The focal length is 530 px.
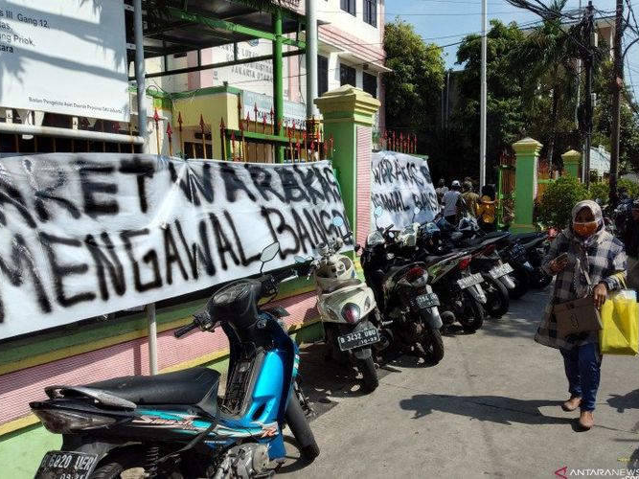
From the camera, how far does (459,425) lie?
3.65 metres

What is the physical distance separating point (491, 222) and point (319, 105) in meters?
5.29

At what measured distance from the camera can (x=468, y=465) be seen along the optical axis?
3.14 metres

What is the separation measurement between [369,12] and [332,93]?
17015 mm

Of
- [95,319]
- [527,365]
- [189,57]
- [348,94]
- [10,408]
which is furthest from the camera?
[189,57]

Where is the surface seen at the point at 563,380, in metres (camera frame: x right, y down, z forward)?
(2.02, 1.17, 4.35)

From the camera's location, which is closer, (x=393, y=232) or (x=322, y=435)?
(x=322, y=435)

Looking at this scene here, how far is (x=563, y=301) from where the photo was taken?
3676mm

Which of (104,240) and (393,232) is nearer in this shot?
(104,240)

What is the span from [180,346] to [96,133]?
165cm

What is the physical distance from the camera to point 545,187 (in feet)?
37.9

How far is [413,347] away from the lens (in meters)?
5.24

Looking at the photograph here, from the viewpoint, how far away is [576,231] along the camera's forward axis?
3.58 m

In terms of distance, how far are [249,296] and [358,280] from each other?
1.87 m

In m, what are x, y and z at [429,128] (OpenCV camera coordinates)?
(5.24, -5.26, 25.15)

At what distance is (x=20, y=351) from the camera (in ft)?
9.77

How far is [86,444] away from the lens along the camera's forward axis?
2075 mm

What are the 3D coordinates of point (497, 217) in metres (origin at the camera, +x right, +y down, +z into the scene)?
(3.86, -0.47, 11.42)

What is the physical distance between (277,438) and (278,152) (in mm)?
3502

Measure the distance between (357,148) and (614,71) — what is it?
26.1 feet

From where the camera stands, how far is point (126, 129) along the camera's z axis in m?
5.36

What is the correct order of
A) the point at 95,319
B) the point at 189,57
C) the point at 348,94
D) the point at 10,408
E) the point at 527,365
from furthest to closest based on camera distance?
1. the point at 189,57
2. the point at 348,94
3. the point at 527,365
4. the point at 95,319
5. the point at 10,408
